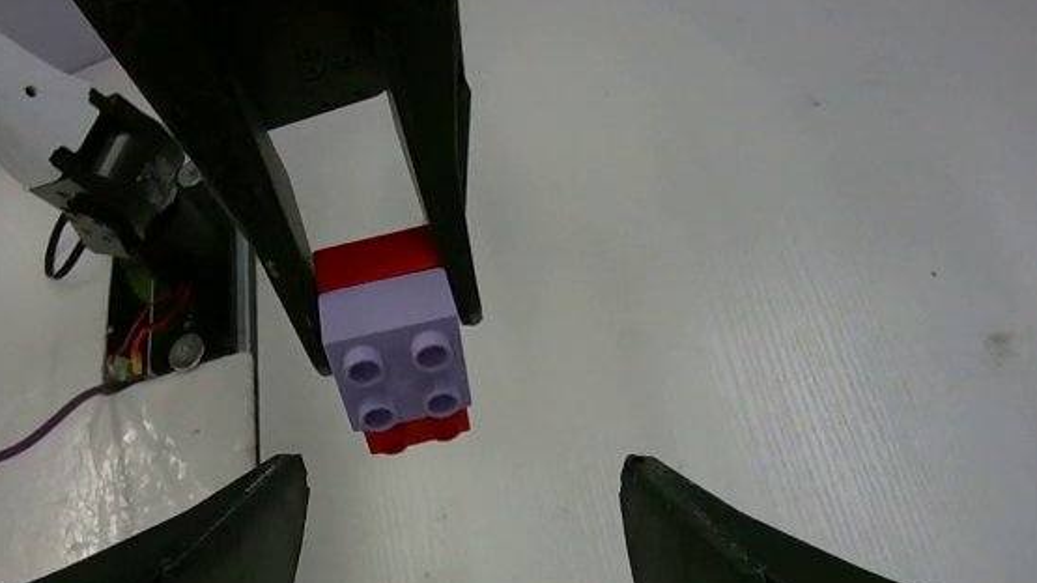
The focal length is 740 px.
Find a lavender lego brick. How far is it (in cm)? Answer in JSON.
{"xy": [389, 331], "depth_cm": 16.7}
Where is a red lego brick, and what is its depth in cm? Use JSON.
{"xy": [419, 430], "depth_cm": 20.3}
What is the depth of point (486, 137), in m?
0.550
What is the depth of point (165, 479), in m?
0.509
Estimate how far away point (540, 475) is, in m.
0.429
